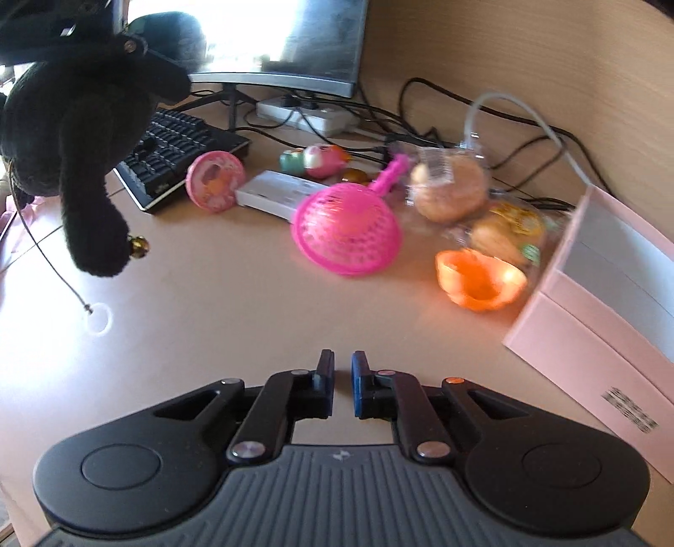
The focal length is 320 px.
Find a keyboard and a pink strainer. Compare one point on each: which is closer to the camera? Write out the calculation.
Keyboard: at (153, 173), depth ~ 27.5 cm
Pink strainer: at (345, 228), depth ~ 21.4 cm
Compare the depths: 21.4 < 27.5
Answer: pink strainer
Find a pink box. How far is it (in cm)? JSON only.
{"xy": [595, 327], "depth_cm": 12.5}
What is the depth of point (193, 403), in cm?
7.4
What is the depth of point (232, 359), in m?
0.173
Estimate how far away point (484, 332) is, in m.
0.191
